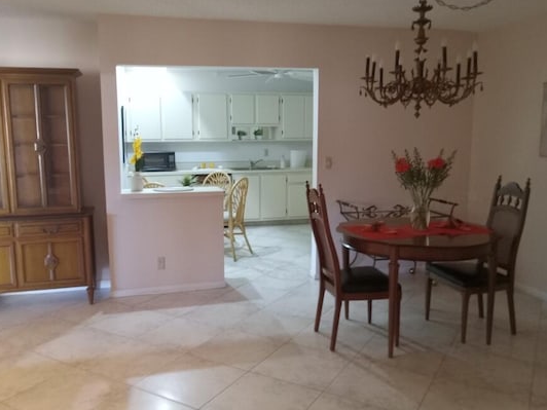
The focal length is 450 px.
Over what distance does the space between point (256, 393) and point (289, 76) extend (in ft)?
17.8

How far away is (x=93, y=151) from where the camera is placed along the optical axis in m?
4.17

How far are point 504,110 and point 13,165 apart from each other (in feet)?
14.4

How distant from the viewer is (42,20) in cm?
390

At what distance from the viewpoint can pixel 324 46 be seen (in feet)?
13.9

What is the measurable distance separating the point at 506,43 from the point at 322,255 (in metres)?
2.82

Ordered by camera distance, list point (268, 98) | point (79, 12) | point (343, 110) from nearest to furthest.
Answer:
point (79, 12) → point (343, 110) → point (268, 98)

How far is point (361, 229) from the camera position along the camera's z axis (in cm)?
316

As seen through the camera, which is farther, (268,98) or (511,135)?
(268,98)

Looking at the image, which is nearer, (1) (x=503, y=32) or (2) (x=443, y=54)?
(2) (x=443, y=54)

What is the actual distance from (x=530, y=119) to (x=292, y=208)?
387 cm

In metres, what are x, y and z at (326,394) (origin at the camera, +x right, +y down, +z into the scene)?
(0.29, 1.03, 2.49)

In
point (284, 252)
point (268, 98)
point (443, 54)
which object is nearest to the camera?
point (443, 54)

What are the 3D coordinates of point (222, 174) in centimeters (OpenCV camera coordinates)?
(-71, -43, 628)

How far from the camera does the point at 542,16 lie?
3.89m

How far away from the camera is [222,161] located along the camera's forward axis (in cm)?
752

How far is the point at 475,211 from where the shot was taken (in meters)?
4.73

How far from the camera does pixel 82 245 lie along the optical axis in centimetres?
377

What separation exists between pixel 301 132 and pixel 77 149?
4.42 m

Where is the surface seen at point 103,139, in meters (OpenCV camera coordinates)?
(-1.48, -0.57, 3.89)

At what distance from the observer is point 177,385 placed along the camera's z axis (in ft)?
8.40

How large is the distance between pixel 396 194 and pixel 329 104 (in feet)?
3.77

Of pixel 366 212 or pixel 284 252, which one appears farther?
pixel 284 252
